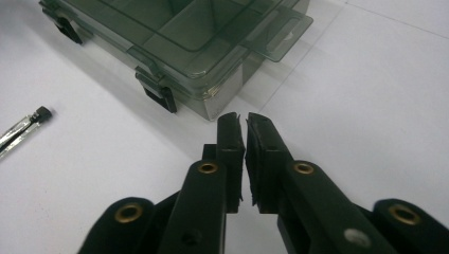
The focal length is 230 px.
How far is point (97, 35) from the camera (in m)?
0.159
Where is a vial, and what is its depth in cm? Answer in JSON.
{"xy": [23, 127], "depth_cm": 16.2}
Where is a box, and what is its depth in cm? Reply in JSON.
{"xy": [175, 36], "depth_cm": 13.3}
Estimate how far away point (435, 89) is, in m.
0.152
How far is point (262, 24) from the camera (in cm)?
13.0
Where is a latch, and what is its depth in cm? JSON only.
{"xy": [160, 95], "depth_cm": 14.0}
